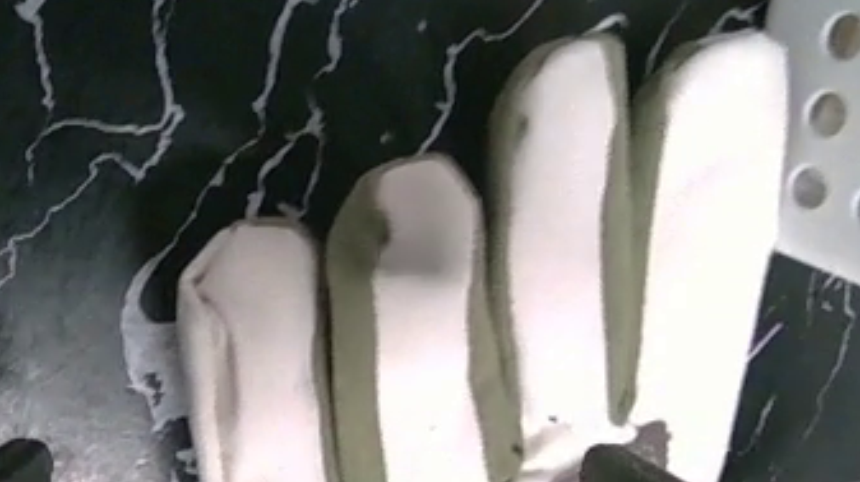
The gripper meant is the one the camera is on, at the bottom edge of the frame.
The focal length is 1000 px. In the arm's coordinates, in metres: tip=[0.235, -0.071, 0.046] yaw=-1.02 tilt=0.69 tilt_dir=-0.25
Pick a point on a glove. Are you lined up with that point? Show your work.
Glove: at (409, 381)
Spot straight below the gripper: (257, 411)
Error right in the image ≈ 0.031 m
Error up in the image ≈ -0.003 m
Image right, in the arm's axes = (cos(yaw), sin(yaw)) = (cos(-1.02), sin(-1.02)) = (0.523, -0.852)
Image up, in the arm's axes = (-sin(yaw), cos(yaw)) = (0.852, 0.523)
Move = error right × image right + error up × image up = 0.031 × (0.523, -0.852) + (-0.003) × (0.852, 0.523) = (0.014, -0.028) m
Target = tip + move = (0.235, -0.071) + (0.014, -0.028) = (0.249, -0.099) m
Length of the move = √(0.014² + (-0.028)²) = 0.031 m
Lined up (within 0.02 m)? 0.031 ≥ 0.02, so no
